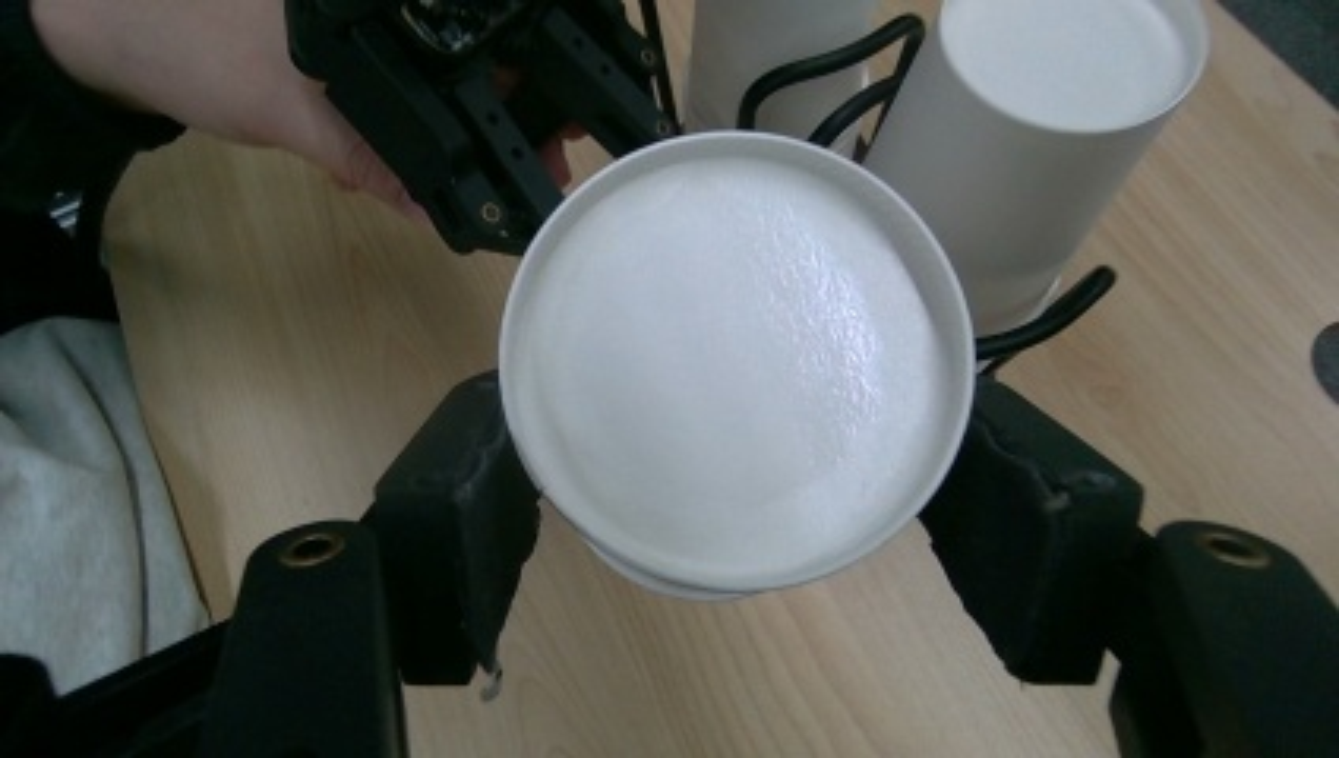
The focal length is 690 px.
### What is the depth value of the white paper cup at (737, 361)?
8.4 cm.

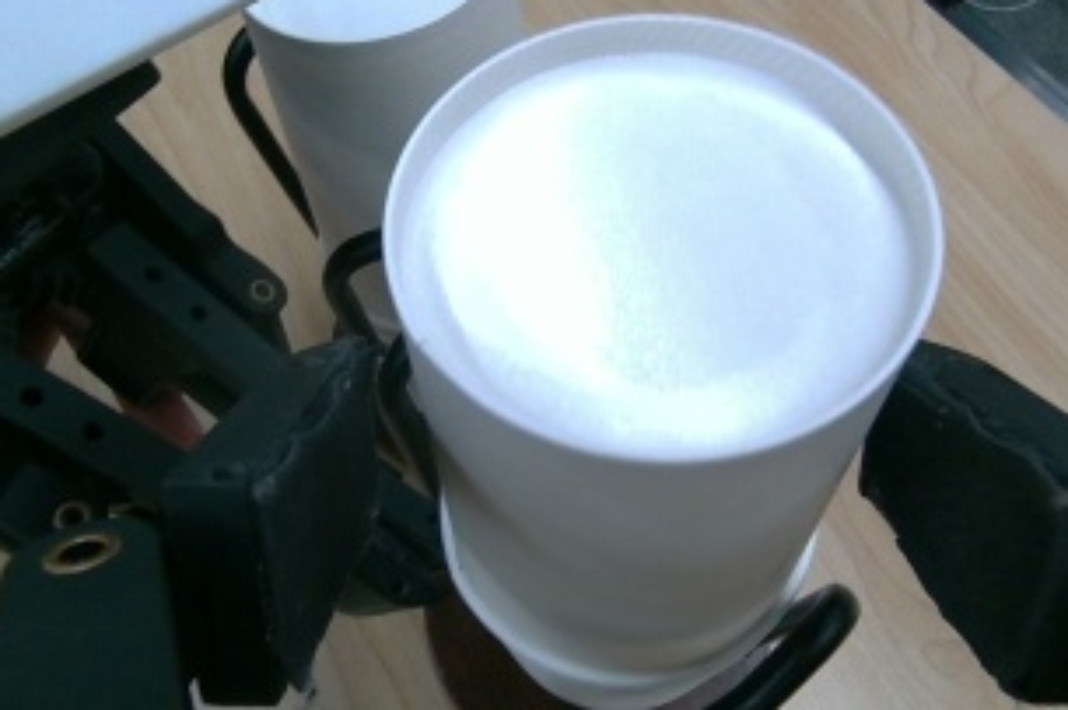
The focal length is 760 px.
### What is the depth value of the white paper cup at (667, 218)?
9.7 cm.

